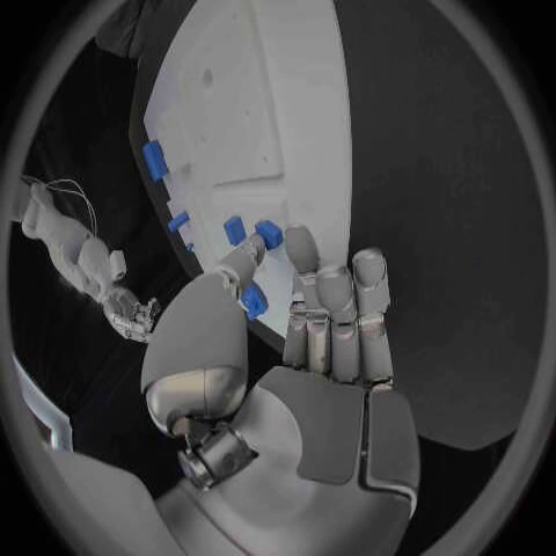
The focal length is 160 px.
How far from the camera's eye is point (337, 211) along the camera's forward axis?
101mm

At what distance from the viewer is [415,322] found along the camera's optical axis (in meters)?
0.104

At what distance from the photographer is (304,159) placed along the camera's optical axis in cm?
9.4

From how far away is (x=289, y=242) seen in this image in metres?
0.125

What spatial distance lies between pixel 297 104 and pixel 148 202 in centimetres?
87.4

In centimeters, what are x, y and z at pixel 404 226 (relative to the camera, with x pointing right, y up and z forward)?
(7.8, 2.5, 7.8)

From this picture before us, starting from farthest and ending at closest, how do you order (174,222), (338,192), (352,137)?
(174,222) → (338,192) → (352,137)

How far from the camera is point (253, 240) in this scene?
0.125 metres

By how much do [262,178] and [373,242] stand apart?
0.097m

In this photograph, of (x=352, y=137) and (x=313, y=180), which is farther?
(x=313, y=180)

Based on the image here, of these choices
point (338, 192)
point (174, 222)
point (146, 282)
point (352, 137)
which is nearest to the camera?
point (352, 137)

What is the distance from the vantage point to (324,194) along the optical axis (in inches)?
3.91

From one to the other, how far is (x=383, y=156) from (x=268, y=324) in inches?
10.63

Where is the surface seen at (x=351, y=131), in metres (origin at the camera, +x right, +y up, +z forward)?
(0.041, 0.066, 0.069)

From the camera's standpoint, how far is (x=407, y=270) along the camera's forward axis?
0.090 m

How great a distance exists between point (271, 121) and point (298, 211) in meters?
0.058

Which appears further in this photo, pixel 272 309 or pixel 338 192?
pixel 272 309

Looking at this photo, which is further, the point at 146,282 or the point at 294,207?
the point at 146,282

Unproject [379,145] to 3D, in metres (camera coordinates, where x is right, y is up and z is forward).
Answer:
(0.055, 0.058, 0.065)

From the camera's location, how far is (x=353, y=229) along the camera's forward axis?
0.103 meters

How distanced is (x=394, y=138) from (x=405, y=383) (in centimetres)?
21.8

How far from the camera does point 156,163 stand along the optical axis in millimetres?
202
